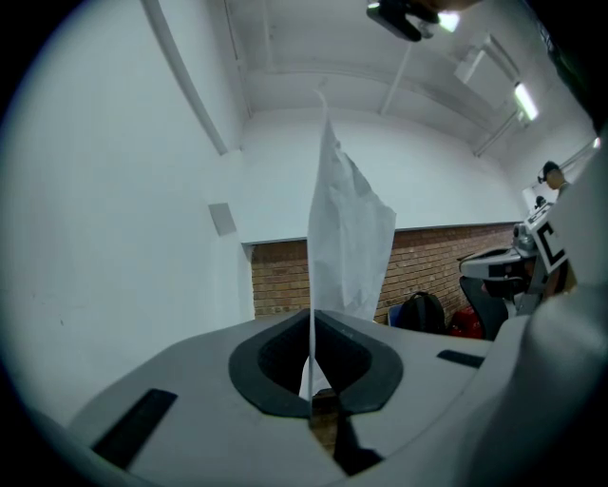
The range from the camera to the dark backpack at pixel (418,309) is 70.5 cm.
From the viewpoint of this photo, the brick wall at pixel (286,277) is 106.8 cm away.
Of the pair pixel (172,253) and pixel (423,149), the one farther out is pixel (423,149).
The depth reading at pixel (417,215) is 103.9 cm.
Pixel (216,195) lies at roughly 83.6 cm from the camera.
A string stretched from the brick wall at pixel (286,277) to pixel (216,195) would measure 76.5 cm.
